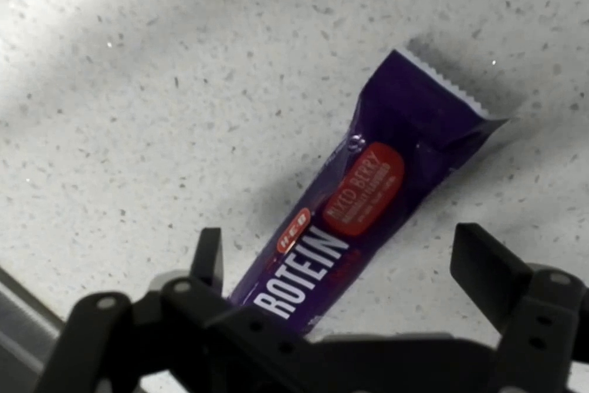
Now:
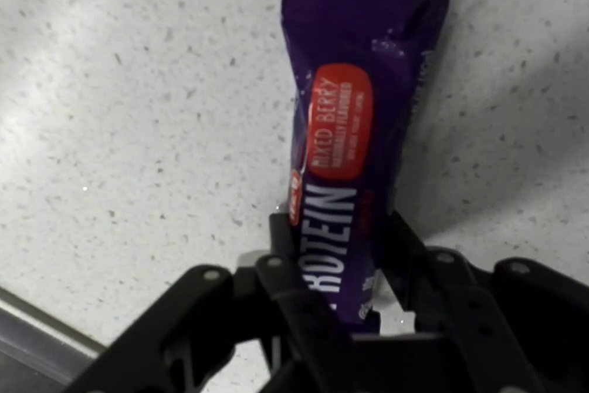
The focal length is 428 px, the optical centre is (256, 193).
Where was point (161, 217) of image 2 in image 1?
[169, 226]
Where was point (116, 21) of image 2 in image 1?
[186, 51]
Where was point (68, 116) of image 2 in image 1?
[111, 118]
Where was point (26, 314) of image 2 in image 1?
[3, 285]
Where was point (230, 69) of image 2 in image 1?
[274, 118]
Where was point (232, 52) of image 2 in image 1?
[280, 105]
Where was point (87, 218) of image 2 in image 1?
[97, 211]
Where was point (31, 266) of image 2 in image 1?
[25, 242]
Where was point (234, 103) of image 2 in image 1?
[269, 146]
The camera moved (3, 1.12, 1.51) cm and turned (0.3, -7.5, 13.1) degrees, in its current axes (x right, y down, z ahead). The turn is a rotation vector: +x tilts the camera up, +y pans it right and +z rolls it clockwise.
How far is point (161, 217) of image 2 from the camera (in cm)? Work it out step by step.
In image 1: (169, 226)
Lens distortion: small
With the camera's turn undone = (169, 226) rotated by (-0.3, 7.5, -13.1) degrees = (235, 240)
Parallax in x = 235 - 161 = 74 px
Pixels from centre = 235 - 256 = -21 px
Depth = (focal length · move right - pixels from centre · move ahead) / parallax = (428 · 3 - (-21) · 1.51) / 74 = (1284 - (-31.71)) / 74 = 1315.71 / 74 = 17.8 cm
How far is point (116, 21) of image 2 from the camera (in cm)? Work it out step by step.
In image 1: (186, 51)
Lens distortion: small
With the camera's turn undone = (186, 51) rotated by (-0.3, 7.5, -13.1) degrees = (213, 69)
Parallax in x = 213 - 116 = 97 px
Pixels from centre = 213 - 256 = -43 px
Depth = (focal length · move right - pixels from centre · move ahead) / parallax = (428 · 3 - (-43) · 1.51) / 97 = (1284 - (-64.93)) / 97 = 1348.93 / 97 = 13.9 cm
